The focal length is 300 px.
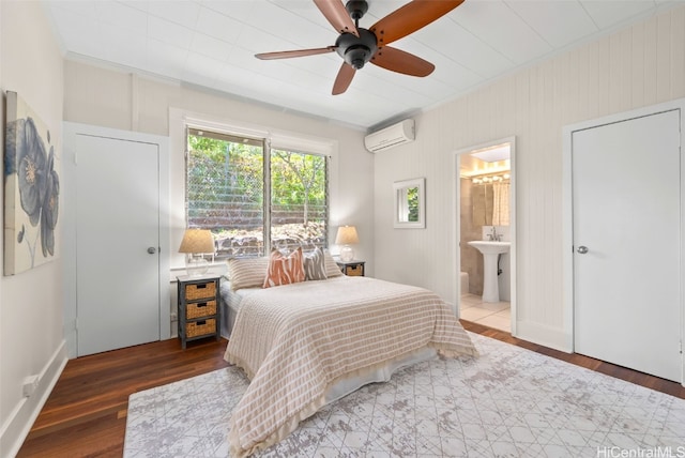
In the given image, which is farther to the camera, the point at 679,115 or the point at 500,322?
the point at 500,322

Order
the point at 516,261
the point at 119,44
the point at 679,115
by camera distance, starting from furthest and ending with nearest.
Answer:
1. the point at 516,261
2. the point at 119,44
3. the point at 679,115

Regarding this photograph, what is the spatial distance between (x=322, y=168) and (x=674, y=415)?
415 centimetres

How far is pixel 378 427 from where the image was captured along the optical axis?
1.80 metres

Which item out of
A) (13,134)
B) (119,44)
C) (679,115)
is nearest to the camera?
(13,134)

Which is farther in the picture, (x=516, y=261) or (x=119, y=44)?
(x=516, y=261)

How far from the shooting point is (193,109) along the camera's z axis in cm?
347

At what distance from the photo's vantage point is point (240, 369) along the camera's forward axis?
101 inches

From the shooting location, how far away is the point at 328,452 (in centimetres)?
161

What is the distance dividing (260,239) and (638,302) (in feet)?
12.6

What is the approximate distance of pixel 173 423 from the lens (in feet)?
6.08

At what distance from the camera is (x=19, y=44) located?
5.78ft

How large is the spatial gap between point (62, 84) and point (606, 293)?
5.27 m

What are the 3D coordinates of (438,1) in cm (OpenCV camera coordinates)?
(53, -125, 165)

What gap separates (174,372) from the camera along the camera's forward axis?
8.26ft

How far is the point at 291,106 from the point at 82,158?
236cm

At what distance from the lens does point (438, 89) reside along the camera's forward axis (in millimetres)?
3605

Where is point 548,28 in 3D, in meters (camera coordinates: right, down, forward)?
(1.73, -1.68, 2.52)

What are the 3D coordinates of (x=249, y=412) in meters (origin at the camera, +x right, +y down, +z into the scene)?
(-0.52, 1.04, 1.70)

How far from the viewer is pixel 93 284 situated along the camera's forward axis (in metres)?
2.90

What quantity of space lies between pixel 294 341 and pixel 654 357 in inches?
113

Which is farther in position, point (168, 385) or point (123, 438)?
point (168, 385)

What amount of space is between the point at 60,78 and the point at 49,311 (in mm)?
2031
